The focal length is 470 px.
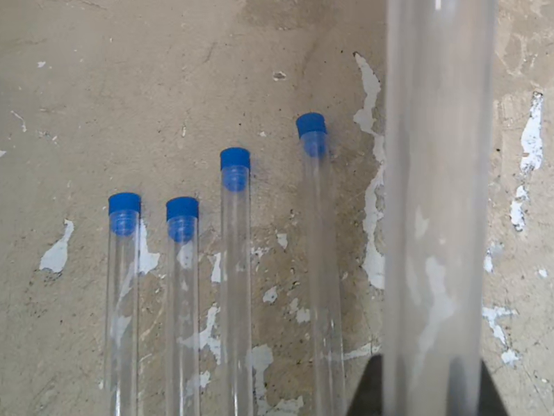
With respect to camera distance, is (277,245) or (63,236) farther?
(63,236)

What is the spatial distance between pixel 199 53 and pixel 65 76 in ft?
0.396

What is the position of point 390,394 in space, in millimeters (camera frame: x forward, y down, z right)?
(73, 26, 17)

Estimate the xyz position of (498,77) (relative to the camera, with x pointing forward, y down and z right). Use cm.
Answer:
(22.6, -6.4, 11.6)

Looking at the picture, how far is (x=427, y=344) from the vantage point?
66 millimetres

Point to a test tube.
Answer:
(438, 141)

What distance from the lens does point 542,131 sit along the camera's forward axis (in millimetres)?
206

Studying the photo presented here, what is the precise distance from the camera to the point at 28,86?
0.433 metres

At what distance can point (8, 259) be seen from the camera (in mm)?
375

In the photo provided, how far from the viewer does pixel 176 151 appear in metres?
0.331

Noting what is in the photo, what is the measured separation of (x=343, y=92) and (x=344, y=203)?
0.065 metres

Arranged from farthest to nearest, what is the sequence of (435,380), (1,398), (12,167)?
1. (12,167)
2. (1,398)
3. (435,380)

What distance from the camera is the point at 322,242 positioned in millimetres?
257

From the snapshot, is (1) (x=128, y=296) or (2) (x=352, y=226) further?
(1) (x=128, y=296)

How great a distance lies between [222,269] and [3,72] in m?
0.292

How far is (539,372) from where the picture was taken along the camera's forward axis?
18.6 cm

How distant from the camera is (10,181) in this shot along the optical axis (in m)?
0.402

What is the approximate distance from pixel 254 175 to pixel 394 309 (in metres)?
0.228
